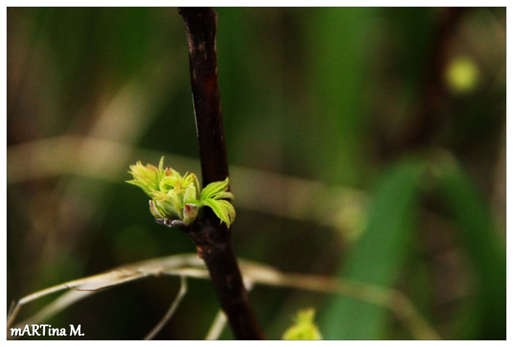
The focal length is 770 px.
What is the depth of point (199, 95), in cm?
20.5
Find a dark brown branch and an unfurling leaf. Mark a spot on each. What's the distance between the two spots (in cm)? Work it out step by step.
Dark brown branch: at (214, 172), depth ≈ 21.1 cm
Unfurling leaf: at (180, 194), depth ≈ 21.3 cm
Offset in the image plane ≈ 1.1 cm
Depth offset = 21.3 - 21.1 = 0.2 cm
Total distance = √(offset in the image plane² + depth offset²) = √(1.1² + 0.2²) = 1.1 cm
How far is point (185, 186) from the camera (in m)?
0.21
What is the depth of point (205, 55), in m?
0.20
